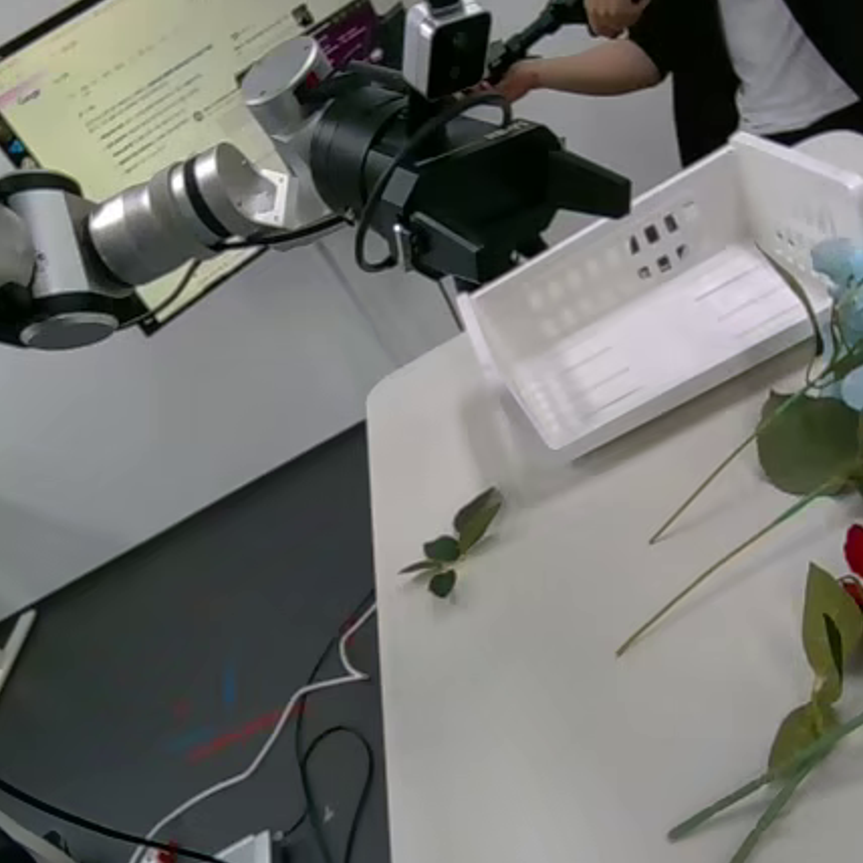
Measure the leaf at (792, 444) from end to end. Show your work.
Physical size: about 7.9 cm
Edges: (756, 442), (861, 450)
Size in the image = sqrt((861 - 756)^2 + (450 - 442)^2) = 105 px
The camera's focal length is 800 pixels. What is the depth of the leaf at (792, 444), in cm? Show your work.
Distance = focal length * physical size / size in the image = 800 * 7.9 / 105 = 60.2 cm
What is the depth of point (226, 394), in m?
2.71
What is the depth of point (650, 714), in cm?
54.7
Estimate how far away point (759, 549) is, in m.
0.60
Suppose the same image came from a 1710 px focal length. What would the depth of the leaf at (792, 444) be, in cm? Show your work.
Distance = focal length * physical size / size in the image = 1710 * 7.9 / 105 = 128.7 cm
